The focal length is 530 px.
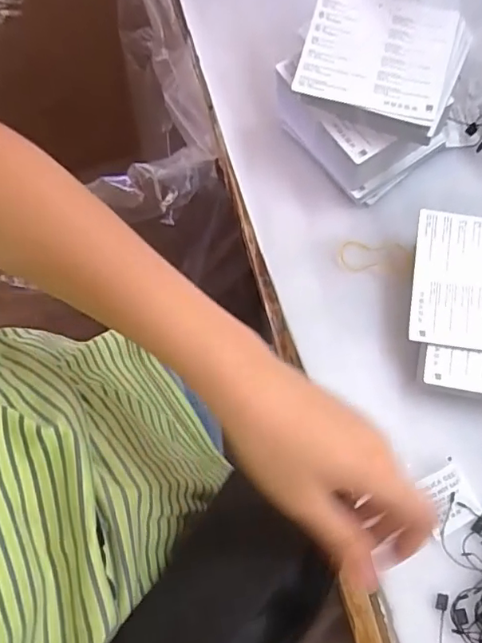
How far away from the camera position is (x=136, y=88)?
100.2cm

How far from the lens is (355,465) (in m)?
0.241

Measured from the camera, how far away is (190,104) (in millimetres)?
753

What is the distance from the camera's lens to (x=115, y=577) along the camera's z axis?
0.279 metres

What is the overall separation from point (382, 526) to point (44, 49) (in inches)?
43.54

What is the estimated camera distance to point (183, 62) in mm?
715

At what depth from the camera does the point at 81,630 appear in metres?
0.253

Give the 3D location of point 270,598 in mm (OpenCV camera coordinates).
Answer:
(18, 172, 301)

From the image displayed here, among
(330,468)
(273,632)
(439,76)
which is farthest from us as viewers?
(439,76)

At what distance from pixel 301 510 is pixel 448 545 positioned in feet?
0.485

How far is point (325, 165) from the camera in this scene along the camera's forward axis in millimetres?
420

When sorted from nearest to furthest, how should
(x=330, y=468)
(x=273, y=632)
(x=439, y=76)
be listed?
(x=330, y=468)
(x=273, y=632)
(x=439, y=76)

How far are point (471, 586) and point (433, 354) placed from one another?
0.160 metres

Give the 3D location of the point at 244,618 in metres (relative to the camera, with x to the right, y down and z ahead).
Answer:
(0.002, 0.184, 0.300)

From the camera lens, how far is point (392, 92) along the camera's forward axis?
1.251ft

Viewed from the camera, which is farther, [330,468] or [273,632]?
[273,632]

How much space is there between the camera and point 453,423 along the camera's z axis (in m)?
0.357

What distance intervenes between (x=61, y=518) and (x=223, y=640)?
12.2cm

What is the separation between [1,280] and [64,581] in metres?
0.502

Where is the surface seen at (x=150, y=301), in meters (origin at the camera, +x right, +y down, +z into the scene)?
(-0.043, -0.007, 0.273)

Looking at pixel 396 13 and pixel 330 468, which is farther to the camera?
pixel 396 13

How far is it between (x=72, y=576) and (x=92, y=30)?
1.019 metres

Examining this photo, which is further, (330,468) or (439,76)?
(439,76)
